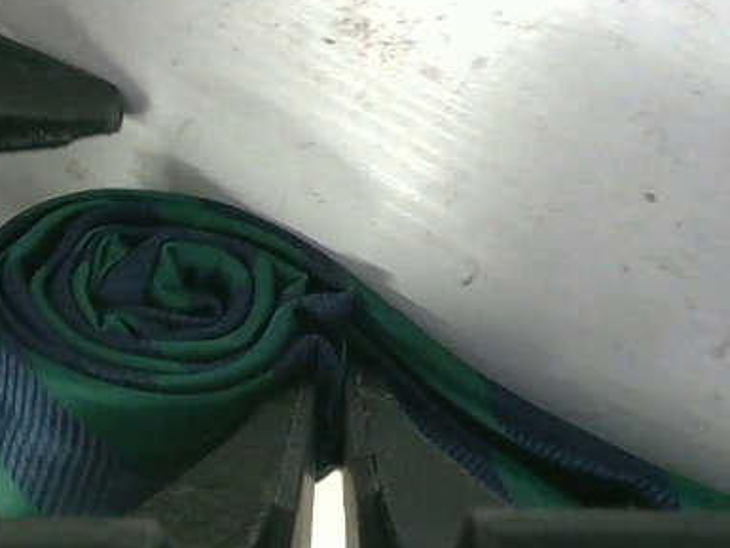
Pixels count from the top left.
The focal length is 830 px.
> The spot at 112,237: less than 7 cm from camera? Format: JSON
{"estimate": false}
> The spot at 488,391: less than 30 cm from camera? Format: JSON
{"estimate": true}
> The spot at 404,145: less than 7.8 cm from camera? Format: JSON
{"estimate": false}
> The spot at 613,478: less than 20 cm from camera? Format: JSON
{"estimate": true}
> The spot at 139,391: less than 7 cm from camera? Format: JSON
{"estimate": false}
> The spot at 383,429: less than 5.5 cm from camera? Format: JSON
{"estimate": false}
